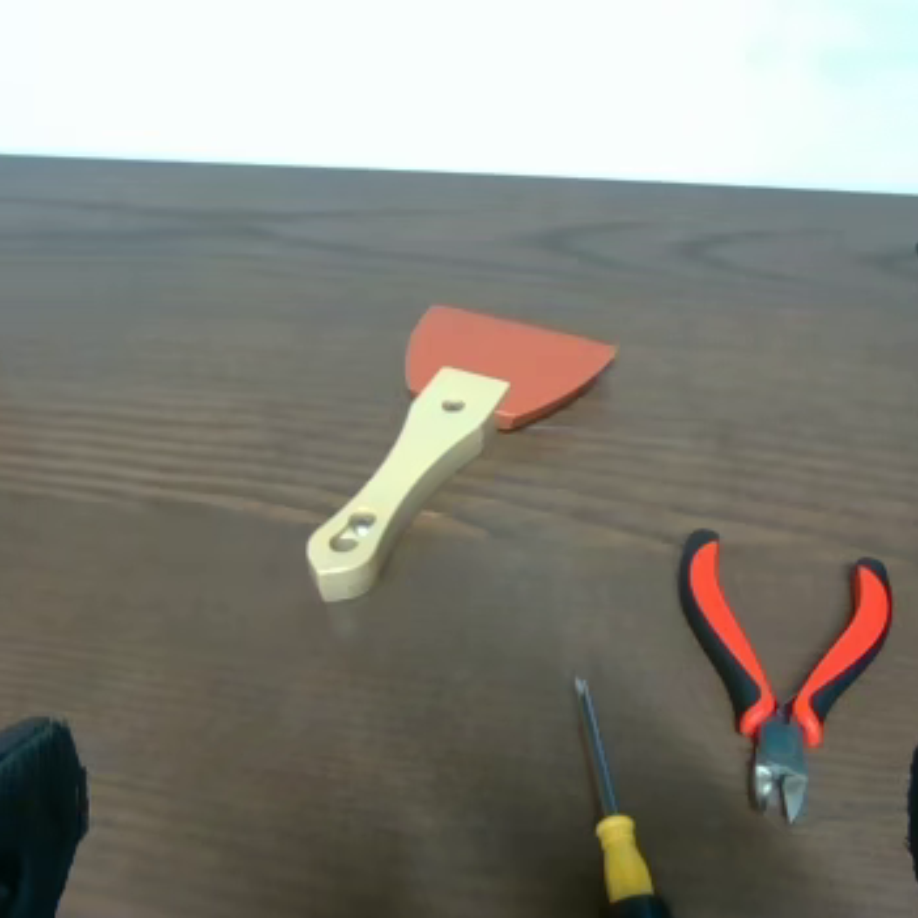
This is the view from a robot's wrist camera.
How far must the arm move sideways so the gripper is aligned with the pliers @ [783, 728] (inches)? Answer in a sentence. I need to move sideways to line up with the pliers @ [783, 728], and the move is 3.4 in right.
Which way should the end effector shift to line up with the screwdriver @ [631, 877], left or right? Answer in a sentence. For alignment with the screwdriver @ [631, 877], the direction of travel is right.
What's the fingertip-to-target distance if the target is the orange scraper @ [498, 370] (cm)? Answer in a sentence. The orange scraper @ [498, 370] sits 30.2 cm from the gripper's fingertips.
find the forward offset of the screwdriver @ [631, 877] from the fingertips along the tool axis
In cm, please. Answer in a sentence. The screwdriver @ [631, 877] lies ahead of the gripper tips, along the gripper axis, by 7.9 cm.
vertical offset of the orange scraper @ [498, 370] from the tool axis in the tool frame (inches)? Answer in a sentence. The up/down offset of the orange scraper @ [498, 370] from the tool axis, in the gripper frame, is 2.2 in down.
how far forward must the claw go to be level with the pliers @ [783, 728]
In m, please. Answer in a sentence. Looking down the gripper's axis, the fingertips are behind the pliers @ [783, 728] by 0.124 m.
